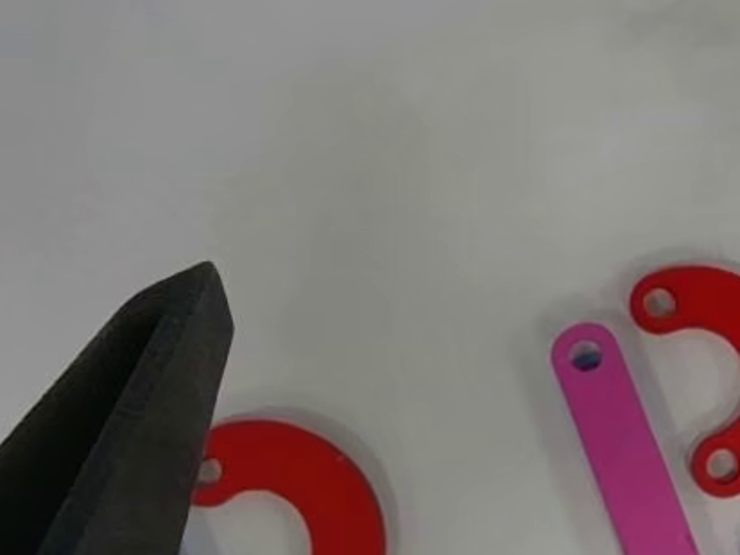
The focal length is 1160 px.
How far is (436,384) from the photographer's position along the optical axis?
0.339m

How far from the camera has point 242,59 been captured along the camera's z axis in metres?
0.370

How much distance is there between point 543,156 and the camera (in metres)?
0.348

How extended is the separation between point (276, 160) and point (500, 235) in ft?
0.234

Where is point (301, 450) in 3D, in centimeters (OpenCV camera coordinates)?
(-1.8, 4.9, 33.4)

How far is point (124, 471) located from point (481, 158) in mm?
263

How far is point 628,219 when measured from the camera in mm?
339

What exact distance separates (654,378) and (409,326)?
0.074m

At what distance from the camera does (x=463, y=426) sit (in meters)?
0.335

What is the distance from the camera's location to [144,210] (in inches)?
14.37

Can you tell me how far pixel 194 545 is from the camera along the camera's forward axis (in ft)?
1.116

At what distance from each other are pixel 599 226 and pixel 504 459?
75mm

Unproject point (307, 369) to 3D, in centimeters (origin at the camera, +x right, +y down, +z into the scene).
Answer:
(-1.6, 2.7, 34.6)

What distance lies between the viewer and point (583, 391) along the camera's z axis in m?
0.321

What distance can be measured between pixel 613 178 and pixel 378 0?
91 millimetres

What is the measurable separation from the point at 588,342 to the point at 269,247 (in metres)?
0.099

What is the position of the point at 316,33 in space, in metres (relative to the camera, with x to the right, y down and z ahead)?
(-0.014, -0.074, 0.368)

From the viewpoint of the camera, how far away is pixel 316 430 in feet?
1.122
